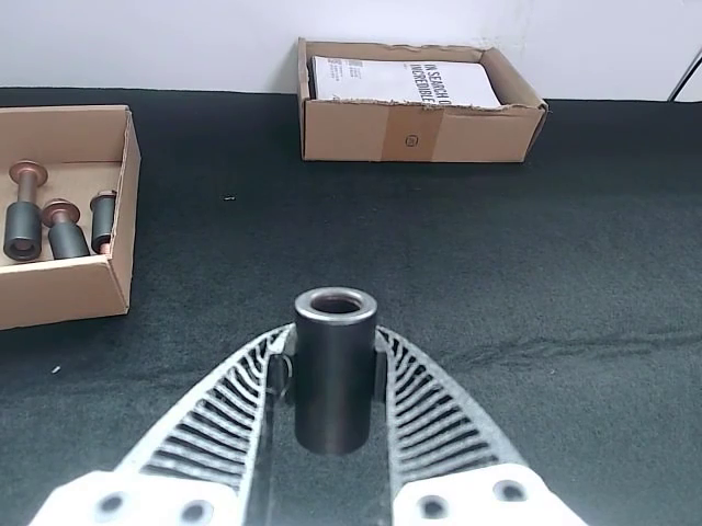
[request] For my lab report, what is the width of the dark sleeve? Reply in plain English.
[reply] The true width of the dark sleeve is 2.1 centimeters.
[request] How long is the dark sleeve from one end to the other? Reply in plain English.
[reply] Based on the photo, the length of the dark sleeve is estimated at 4.3 centimeters.
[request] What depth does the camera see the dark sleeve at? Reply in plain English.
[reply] The dark sleeve appears at a camera distance of 12.1 centimeters.
